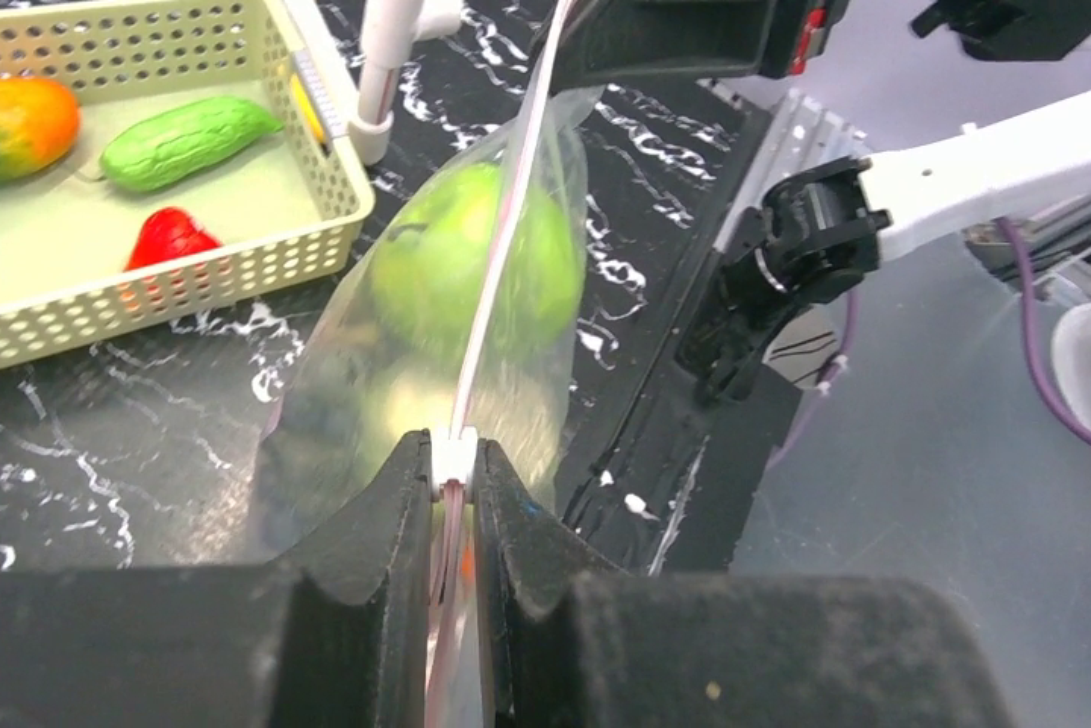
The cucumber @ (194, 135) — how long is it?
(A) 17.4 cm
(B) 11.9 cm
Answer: B
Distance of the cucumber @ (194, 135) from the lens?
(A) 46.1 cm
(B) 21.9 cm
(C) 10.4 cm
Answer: A
